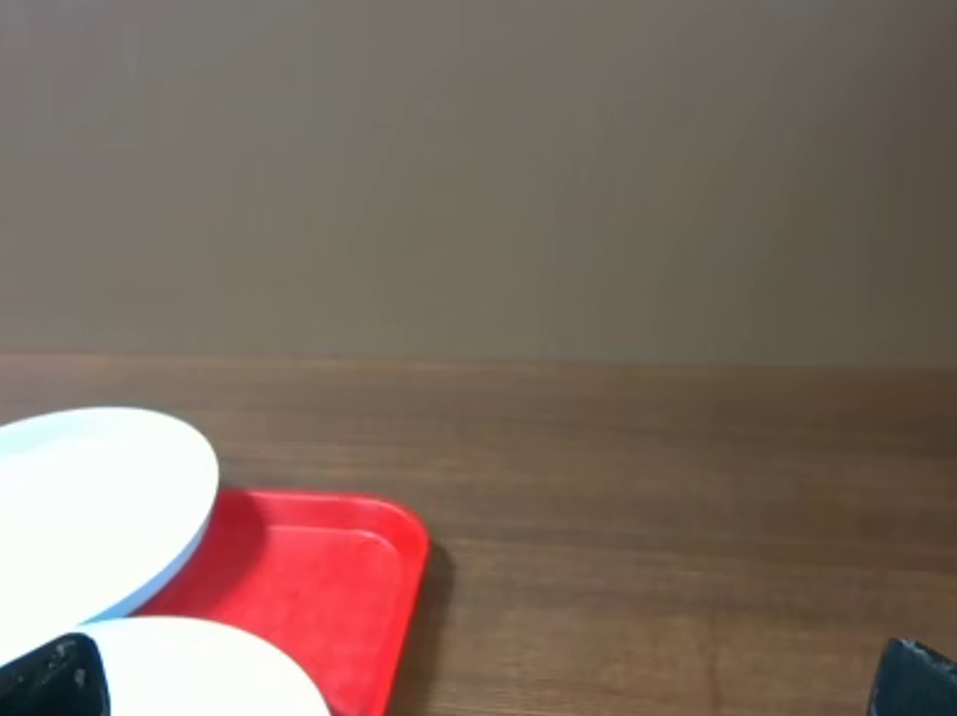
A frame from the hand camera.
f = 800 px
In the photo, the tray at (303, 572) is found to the left of the gripper.
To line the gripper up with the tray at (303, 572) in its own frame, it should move 9.3cm to the left and 17.8cm down.
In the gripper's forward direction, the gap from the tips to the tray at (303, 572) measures 24.6cm.
